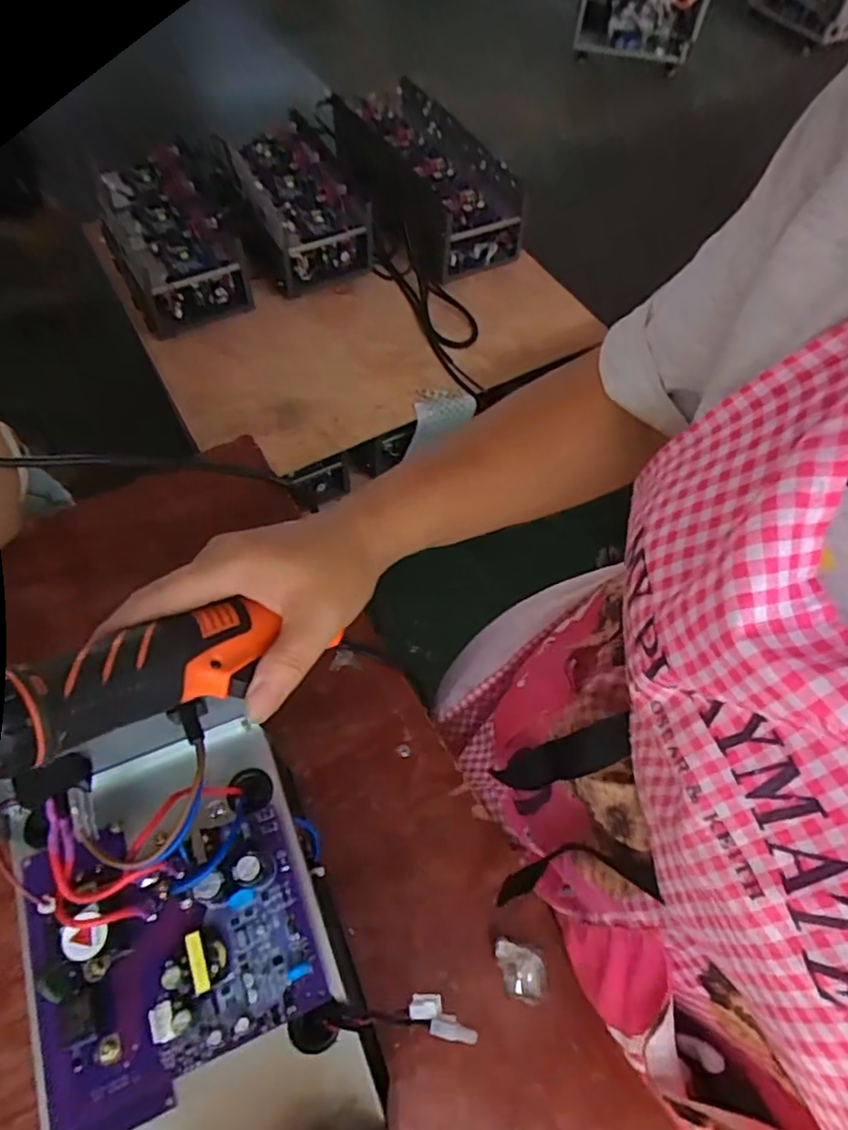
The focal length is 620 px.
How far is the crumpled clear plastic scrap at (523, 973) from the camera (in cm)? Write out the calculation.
Endpoints: (504, 937), (526, 1002)
Real size ~ 4.9 cm
Size in pixels = sqrt((526 - 504)**2 + (1002 - 937)**2) = 69 px
Distance = focal length * real size / size in pixels = 620 * 4.9 / 69 = 44.0 cm
